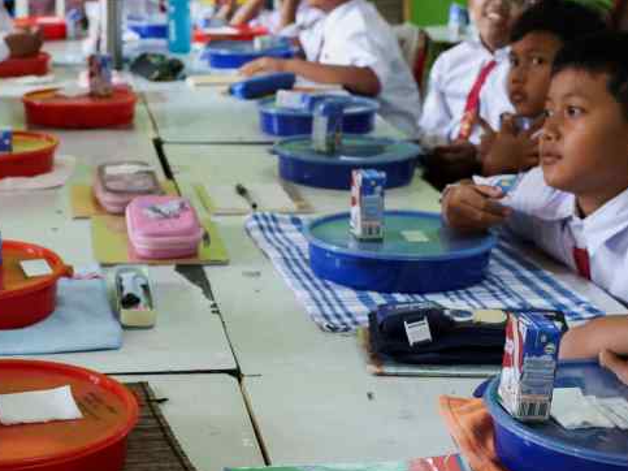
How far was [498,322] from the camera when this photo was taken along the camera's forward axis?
1.74 metres

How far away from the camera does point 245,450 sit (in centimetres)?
147

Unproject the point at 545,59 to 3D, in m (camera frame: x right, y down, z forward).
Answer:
(0.52, -0.40, 3.08)

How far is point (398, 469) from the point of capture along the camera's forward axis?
138cm

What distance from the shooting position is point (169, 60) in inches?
175

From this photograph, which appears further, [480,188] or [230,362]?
[480,188]

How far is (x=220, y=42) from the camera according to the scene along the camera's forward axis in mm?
5255

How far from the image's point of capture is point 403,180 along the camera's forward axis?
2824 millimetres

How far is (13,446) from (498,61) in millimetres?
2571

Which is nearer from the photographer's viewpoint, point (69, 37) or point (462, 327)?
point (462, 327)

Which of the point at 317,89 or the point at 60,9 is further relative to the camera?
the point at 60,9

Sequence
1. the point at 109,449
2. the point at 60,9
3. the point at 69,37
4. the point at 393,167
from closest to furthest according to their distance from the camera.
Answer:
the point at 109,449, the point at 393,167, the point at 69,37, the point at 60,9

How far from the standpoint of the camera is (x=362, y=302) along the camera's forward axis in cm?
198

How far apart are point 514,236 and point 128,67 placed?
2474 millimetres

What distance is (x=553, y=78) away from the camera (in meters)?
2.31

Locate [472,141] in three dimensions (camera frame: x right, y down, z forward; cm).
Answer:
(43, -26, 365)

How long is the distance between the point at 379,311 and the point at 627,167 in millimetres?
662

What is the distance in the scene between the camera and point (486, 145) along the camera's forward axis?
130 inches

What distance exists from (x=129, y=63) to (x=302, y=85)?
2.95 ft

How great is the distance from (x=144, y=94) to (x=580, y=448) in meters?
2.97

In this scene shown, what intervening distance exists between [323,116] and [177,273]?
82 cm

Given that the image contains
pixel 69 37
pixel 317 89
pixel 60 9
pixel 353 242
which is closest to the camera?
pixel 353 242

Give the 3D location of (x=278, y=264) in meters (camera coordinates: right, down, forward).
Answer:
(-0.06, 0.05, 2.19)
